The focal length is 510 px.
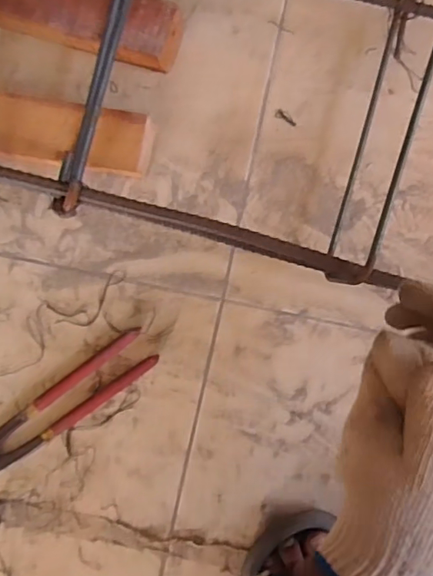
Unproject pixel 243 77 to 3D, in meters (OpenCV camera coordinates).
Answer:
(0.030, -0.227, 0.535)

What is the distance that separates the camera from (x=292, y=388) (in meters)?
0.525

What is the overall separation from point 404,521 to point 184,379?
11.70 inches

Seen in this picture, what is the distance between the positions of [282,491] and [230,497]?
2.09 inches

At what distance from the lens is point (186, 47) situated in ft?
1.774

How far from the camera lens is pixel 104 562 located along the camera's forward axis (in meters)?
0.549

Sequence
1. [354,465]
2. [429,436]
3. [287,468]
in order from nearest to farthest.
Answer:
[429,436] < [354,465] < [287,468]

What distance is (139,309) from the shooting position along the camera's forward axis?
544 millimetres

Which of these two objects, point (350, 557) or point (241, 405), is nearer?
point (350, 557)

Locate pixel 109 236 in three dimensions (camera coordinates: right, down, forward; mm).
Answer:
(-109, -55, 551)

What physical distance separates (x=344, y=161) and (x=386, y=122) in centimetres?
6.2

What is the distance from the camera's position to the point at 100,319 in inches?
21.60

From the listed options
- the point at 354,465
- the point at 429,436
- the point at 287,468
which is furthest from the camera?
the point at 287,468

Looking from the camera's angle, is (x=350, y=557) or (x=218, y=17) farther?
(x=218, y=17)

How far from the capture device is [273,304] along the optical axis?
1.744ft

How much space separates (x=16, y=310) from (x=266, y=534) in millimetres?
333

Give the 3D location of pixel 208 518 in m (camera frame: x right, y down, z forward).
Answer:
(-0.004, 0.227, 0.536)

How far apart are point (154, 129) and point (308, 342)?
10.87 inches

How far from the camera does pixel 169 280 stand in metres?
0.543

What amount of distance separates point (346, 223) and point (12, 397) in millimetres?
383

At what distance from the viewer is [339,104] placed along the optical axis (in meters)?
0.526

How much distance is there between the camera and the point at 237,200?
0.537m

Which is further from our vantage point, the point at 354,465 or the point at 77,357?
the point at 77,357
